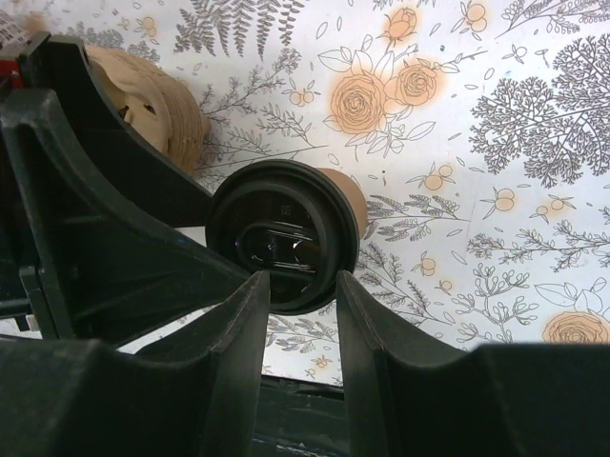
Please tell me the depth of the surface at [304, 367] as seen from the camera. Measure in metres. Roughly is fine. 0.34m.
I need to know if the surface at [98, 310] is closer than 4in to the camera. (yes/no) No.
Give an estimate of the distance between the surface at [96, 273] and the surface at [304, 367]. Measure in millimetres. 235mm.
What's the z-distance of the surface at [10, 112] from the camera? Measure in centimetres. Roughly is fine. 10cm.
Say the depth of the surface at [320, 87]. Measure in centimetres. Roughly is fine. 27cm.
